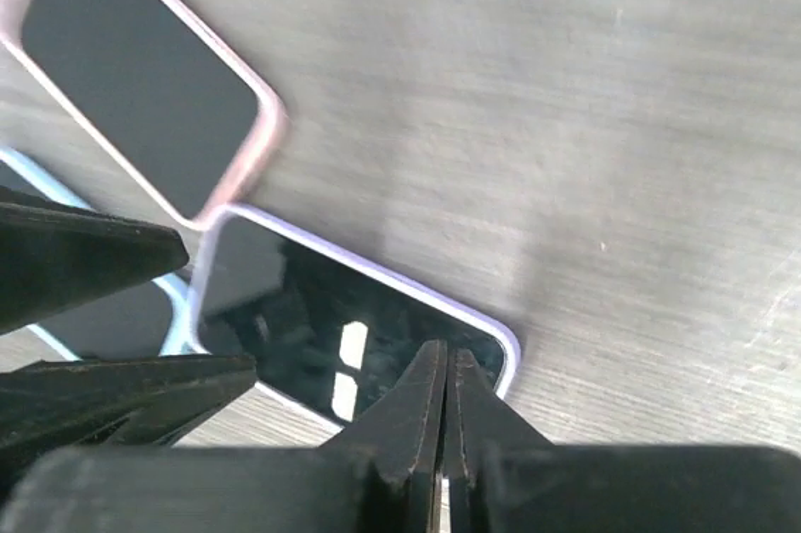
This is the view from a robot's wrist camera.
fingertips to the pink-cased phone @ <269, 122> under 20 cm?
yep

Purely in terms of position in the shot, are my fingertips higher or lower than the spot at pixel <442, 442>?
higher

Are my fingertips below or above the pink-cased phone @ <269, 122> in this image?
below

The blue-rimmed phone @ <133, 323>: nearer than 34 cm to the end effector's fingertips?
yep

